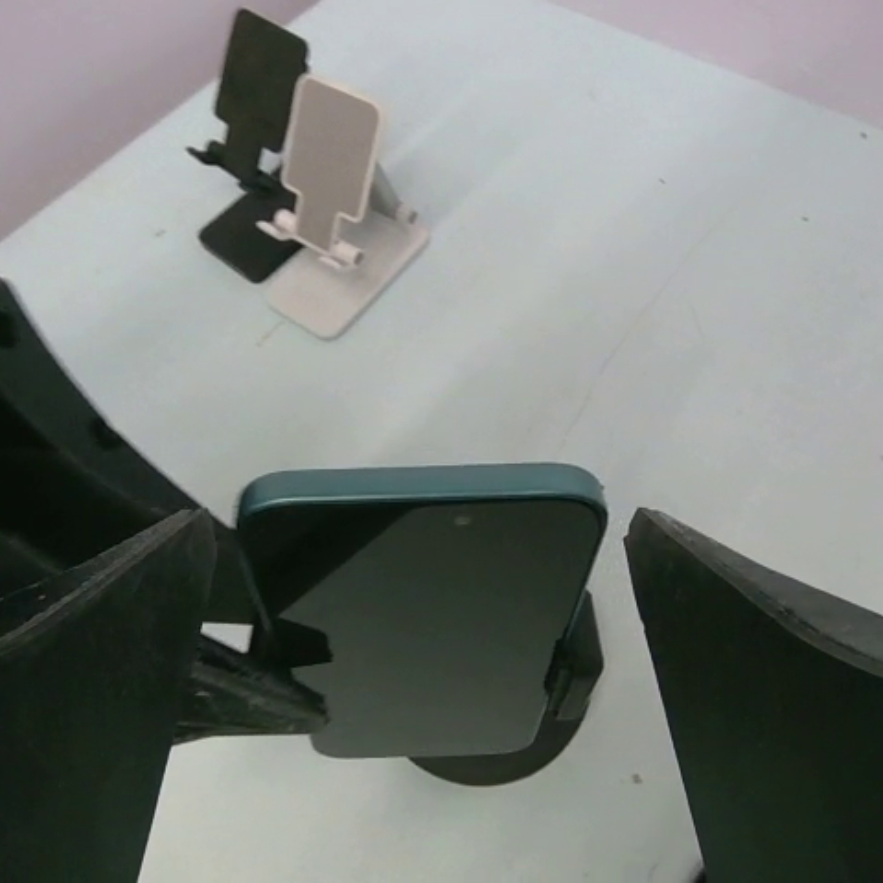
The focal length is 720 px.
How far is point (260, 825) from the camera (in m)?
0.342
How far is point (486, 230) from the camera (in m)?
0.498
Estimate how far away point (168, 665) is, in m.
0.124
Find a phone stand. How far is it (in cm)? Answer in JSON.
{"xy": [265, 59], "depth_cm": 43.5}
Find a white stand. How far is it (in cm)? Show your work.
Pixel: (324, 146)
Edge pixels: (316, 336), (377, 107)
Span in the image = √((377 − 316)² + (336 − 107)²) = 237 px
Real span ≈ 14.5 cm
Depth = focal length × real span / span in the image = 720 × 14.5 / 237 = 44.1 cm
